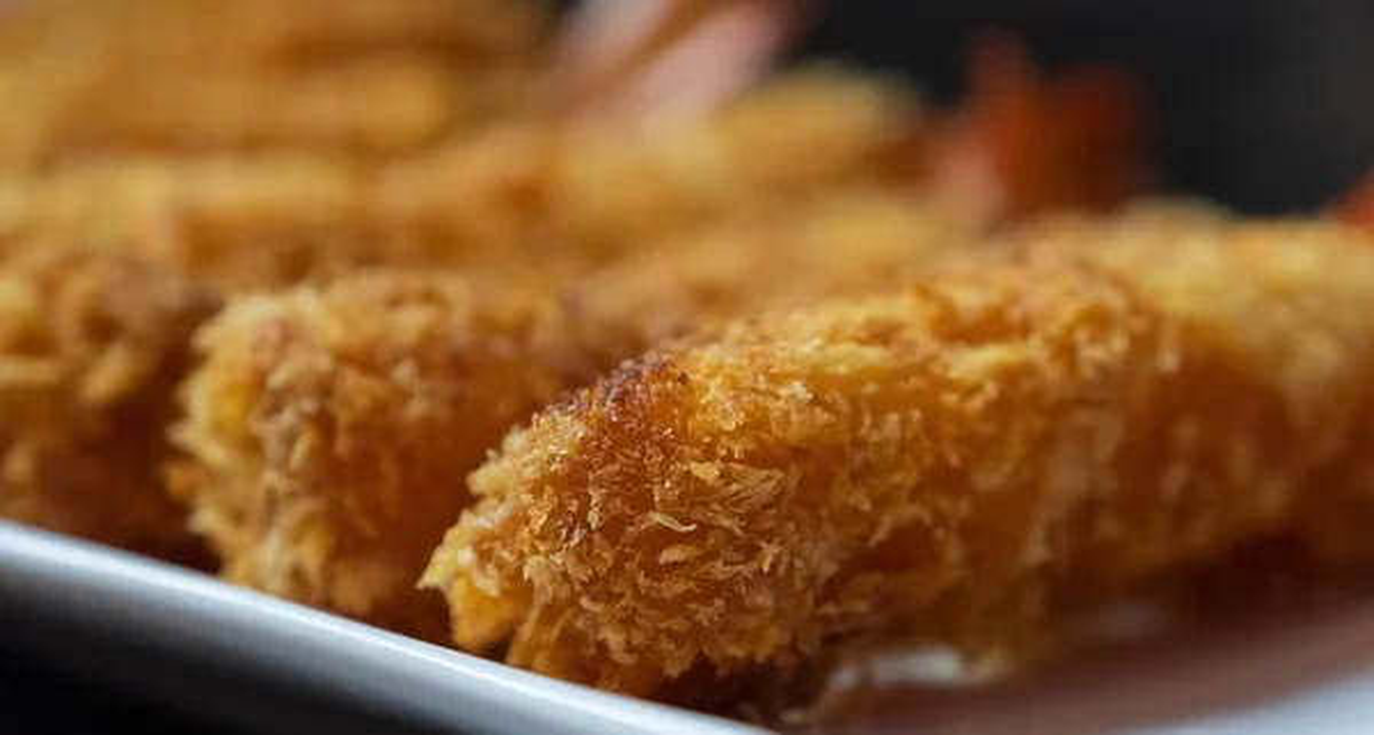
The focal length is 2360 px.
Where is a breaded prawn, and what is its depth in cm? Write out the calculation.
Position in the image: (449, 381)
Endpoints: (188, 498), (930, 209)
Span in pixels = √((930 - 188)² + (498 - 209)²) = 796 px
Physical span ≈ 7.5 cm
Distance from the camera = focal length × physical span / span in pixels = 2360 × 7.5 / 796 = 22.2 cm
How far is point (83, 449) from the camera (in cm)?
23.2
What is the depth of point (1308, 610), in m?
0.252
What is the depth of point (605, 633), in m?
0.197
